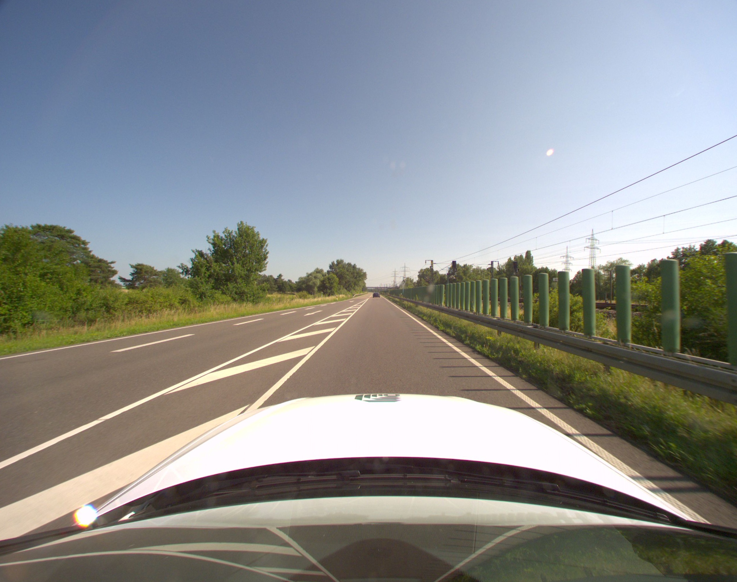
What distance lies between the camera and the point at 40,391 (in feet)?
14.5

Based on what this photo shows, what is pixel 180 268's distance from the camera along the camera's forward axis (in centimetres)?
2384

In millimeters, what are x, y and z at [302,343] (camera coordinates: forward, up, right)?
(8125, -1587, -2097)

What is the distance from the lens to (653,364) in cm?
350

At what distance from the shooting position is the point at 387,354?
6508 millimetres

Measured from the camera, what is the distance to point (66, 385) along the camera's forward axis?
468 cm

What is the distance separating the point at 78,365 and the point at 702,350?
483 inches

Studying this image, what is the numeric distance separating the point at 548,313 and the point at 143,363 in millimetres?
9179

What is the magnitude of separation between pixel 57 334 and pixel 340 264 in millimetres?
69073

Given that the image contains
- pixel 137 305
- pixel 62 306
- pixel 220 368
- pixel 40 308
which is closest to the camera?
pixel 220 368

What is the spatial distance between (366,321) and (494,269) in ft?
177

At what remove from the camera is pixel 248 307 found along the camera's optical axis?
23.0 meters

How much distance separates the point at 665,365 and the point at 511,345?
3522 mm

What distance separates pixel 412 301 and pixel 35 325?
74.4ft

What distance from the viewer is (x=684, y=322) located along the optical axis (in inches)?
218

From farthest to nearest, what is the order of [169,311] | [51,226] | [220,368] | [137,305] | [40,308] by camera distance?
1. [51,226]
2. [169,311]
3. [137,305]
4. [40,308]
5. [220,368]

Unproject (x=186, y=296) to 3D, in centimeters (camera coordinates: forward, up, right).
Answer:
(1800, -47, -1220)

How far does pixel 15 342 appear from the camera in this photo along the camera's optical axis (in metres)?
9.06

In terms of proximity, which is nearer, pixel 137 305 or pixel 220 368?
pixel 220 368

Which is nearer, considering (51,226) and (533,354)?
(533,354)

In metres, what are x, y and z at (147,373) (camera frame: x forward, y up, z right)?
(5.31, -1.60, -4.35)

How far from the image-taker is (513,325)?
687 cm

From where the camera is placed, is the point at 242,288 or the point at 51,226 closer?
the point at 242,288
